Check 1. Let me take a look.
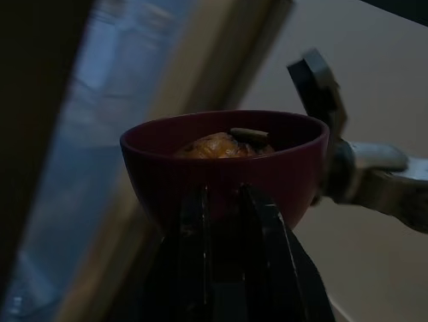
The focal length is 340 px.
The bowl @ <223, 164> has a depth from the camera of 4.3 inches.
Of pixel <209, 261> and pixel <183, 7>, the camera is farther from pixel <183, 7>.
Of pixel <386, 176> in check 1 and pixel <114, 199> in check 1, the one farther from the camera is pixel <114, 199> in check 1.
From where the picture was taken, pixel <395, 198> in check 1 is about 12.0 inches away.
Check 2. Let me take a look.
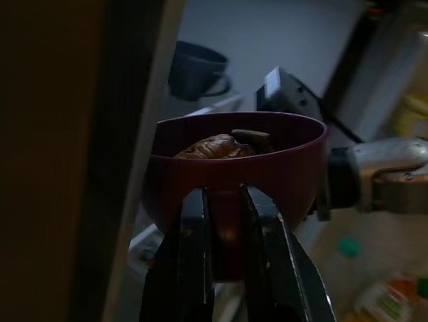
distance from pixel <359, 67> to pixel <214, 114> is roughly 14.8 inches
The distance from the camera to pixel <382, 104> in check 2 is 19.6 inches.
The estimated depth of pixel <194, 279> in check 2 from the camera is 2.7 inches.
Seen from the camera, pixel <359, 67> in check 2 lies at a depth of 19.8 inches.
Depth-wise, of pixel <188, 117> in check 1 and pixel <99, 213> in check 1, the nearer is pixel <188, 117> in check 1.
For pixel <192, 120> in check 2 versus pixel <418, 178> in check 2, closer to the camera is pixel <192, 120> in check 2.
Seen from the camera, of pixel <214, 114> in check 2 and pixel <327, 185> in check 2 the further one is pixel <327, 185> in check 2.
